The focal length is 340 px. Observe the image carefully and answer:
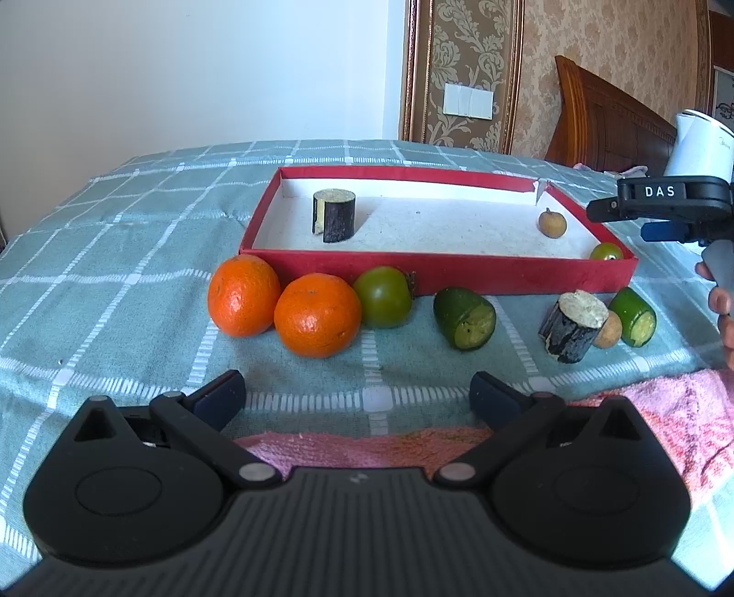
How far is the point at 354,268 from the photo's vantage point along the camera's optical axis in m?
0.202

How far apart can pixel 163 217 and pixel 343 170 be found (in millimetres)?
201

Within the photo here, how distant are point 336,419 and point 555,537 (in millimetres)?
114

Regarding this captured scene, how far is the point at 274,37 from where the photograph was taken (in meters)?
0.658

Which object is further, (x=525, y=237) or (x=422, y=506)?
(x=525, y=237)

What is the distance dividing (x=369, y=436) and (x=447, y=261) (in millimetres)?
116

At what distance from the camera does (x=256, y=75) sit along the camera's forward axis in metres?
0.701

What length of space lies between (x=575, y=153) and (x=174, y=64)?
1239 mm

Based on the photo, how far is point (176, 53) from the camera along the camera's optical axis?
599 mm

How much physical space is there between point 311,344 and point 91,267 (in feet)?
0.756

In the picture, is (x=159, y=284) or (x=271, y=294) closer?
(x=271, y=294)

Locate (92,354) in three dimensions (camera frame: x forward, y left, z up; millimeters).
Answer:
(157, 159, -38)

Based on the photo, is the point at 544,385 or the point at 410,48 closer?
the point at 544,385

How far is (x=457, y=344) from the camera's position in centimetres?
17.5

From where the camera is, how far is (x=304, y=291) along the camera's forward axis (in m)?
0.162

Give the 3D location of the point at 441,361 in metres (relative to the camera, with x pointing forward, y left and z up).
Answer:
(0.174, -0.044, -0.037)

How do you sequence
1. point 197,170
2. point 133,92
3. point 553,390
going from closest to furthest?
point 553,390
point 197,170
point 133,92

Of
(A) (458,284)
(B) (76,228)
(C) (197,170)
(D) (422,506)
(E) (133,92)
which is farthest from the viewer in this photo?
(E) (133,92)

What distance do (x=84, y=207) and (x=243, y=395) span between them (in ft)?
1.386

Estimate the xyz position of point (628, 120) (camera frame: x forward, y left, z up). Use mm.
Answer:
(1014, -1196, 752)

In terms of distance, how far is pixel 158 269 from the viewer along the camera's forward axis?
0.766 feet

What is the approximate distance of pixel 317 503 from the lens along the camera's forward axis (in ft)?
0.169

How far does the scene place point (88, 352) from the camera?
157mm
